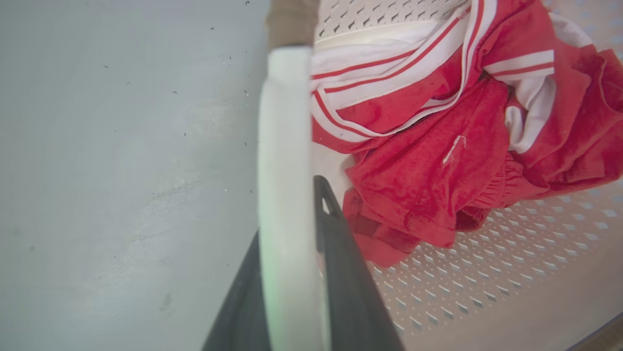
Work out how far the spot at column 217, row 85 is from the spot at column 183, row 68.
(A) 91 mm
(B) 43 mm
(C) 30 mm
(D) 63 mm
C
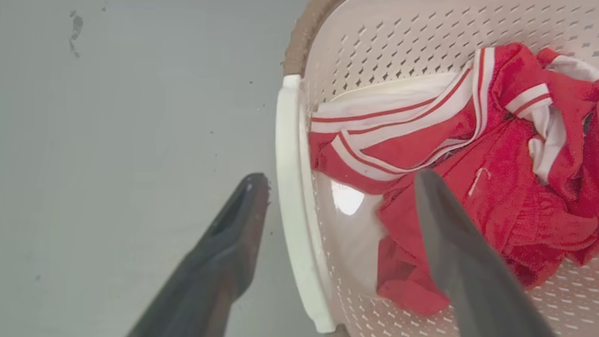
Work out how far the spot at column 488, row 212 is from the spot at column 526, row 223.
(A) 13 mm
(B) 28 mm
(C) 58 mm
B
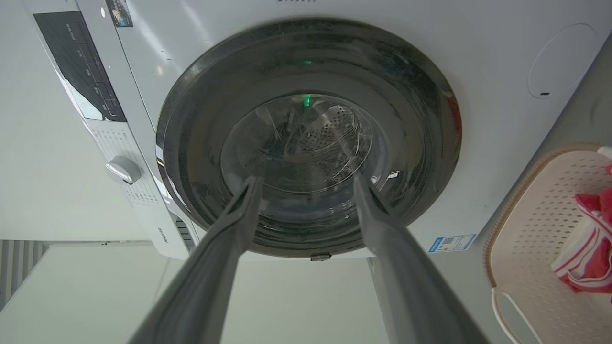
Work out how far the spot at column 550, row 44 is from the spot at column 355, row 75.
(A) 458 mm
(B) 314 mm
B
